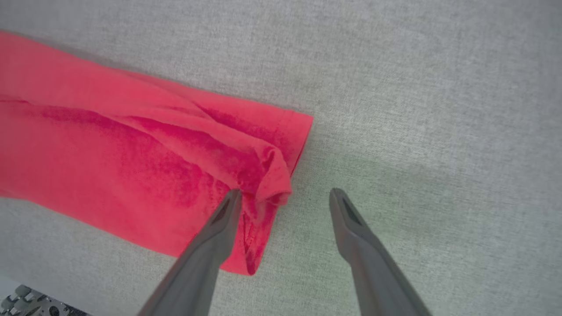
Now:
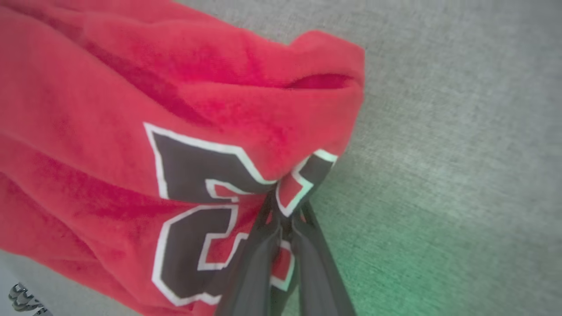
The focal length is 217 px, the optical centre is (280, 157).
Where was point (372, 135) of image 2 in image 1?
[197, 65]
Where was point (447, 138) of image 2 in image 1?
[239, 58]
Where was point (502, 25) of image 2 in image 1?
out of view
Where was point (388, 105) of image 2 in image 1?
[203, 46]
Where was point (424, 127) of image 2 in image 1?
[225, 54]
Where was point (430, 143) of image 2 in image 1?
[230, 63]
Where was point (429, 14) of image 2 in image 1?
out of view
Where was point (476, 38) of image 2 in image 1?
out of view
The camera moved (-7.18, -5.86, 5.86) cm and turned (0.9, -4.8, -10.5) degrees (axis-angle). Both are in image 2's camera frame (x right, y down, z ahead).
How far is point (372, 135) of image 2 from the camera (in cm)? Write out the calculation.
Match in image 1: (197, 65)
Lens distortion: small
With the camera's turn undone = (197, 65) rotated by (-0.9, 4.8, 10.5) degrees = (235, 60)
Parallax in x = 235 − 372 = -137 px
Pixels from centre = 235 − 280 = -45 px
Depth = (focal length × move right − pixels from centre × move ahead) ÷ parallax = (217 × (-7.18) − (-45) × 5.86) ÷ (-137) = (-1558.06 − (-263.7)) ÷ (-137) = -1294.36 ÷ (-137) = 9.4 cm
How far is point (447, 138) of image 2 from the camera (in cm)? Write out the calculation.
Match in image 1: (239, 58)
Lens distortion: small
With the camera's turn undone = (239, 58) rotated by (-0.9, 4.8, 10.5) degrees = (276, 59)
Parallax in x = 276 − 447 = -171 px
Pixels from centre = 276 − 280 = -4 px
Depth = (focal length × move right − pixels from centre × move ahead) ÷ parallax = (217 × (-7.18) − (-4) × 5.86) ÷ (-171) = (-1558.06 − (-23.44)) ÷ (-171) = -1534.62 ÷ (-171) = 9.0 cm
